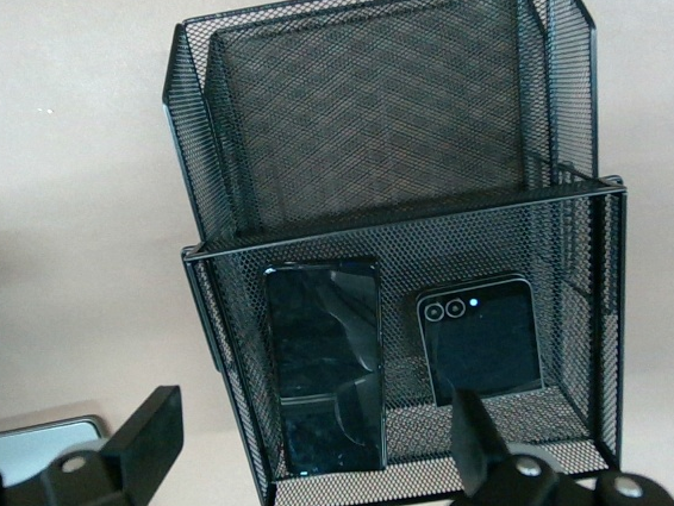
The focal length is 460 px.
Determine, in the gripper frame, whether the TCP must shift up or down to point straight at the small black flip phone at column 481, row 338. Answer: Go down.
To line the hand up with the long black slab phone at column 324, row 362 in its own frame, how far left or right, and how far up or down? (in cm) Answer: Move the gripper 0.6 centimeters to the left and 3.9 centimeters down.
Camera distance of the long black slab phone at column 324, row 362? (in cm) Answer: It's 29.6 centimeters away.
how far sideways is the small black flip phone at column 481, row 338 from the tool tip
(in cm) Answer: I'd say 9.4 centimeters to the right.
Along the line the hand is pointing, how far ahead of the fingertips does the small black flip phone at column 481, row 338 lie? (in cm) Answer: 12.3 centimeters from the fingertips.
